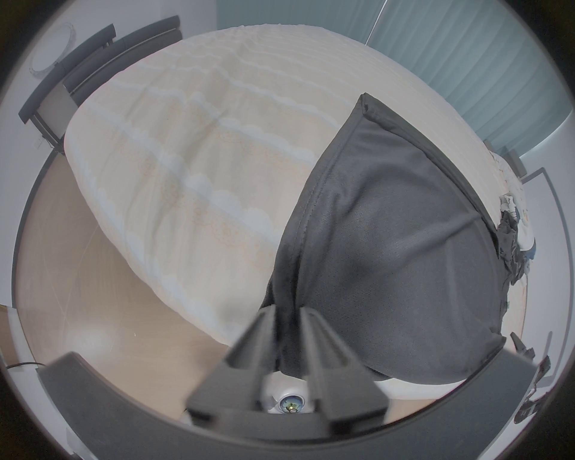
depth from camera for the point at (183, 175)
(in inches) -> 4.4 in
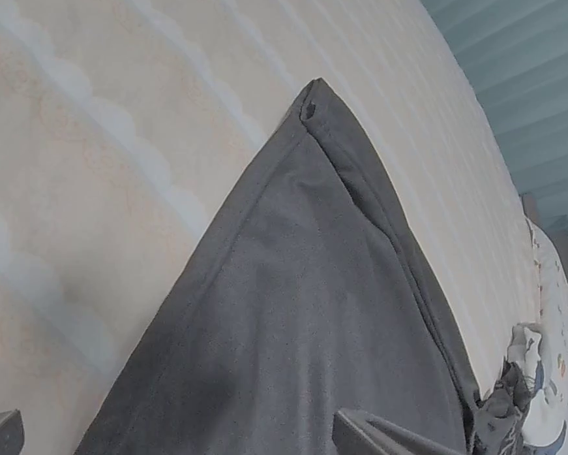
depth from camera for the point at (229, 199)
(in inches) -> 6.9 in
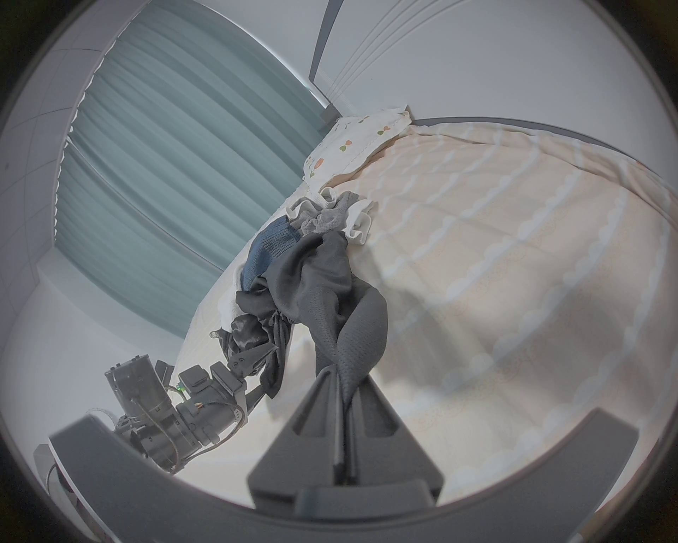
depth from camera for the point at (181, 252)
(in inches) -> 58.5 in
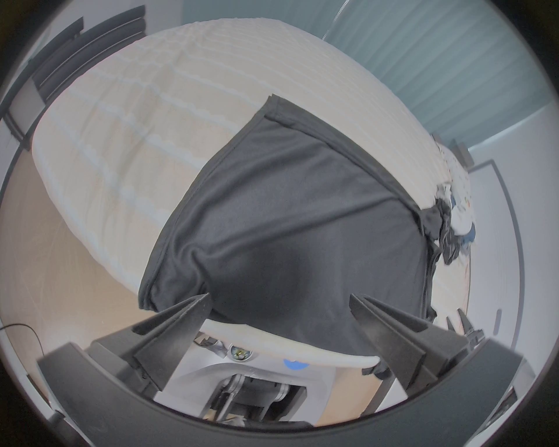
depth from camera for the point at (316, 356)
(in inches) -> 6.5 in
